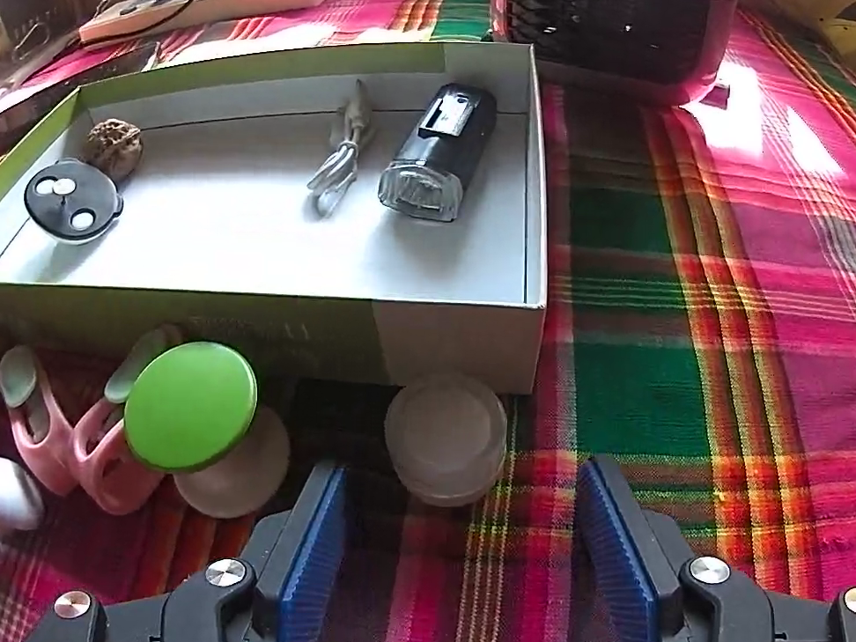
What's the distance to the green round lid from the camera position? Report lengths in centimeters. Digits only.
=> 10.4
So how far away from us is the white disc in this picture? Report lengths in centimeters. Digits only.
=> 11.8
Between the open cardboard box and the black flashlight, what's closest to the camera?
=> open cardboard box
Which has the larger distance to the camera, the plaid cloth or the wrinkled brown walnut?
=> wrinkled brown walnut
